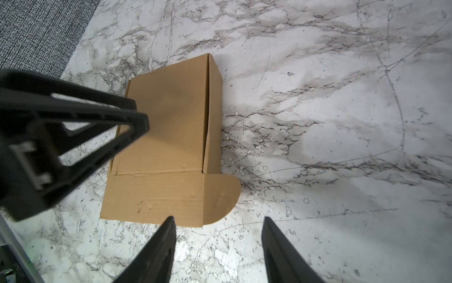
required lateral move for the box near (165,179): Left
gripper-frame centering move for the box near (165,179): 0.06 meters left, 0.04 meters down
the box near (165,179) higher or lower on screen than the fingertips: Higher
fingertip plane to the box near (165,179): 0.08 meters
